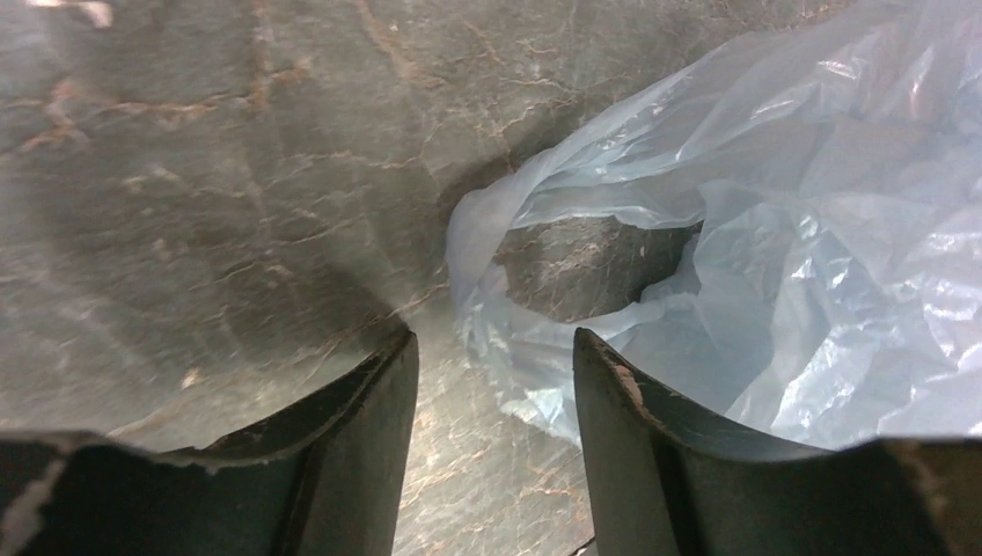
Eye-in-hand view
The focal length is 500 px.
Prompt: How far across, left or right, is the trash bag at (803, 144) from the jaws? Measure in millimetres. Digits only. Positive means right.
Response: +105

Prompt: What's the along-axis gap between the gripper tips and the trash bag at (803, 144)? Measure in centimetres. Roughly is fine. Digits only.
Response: 6

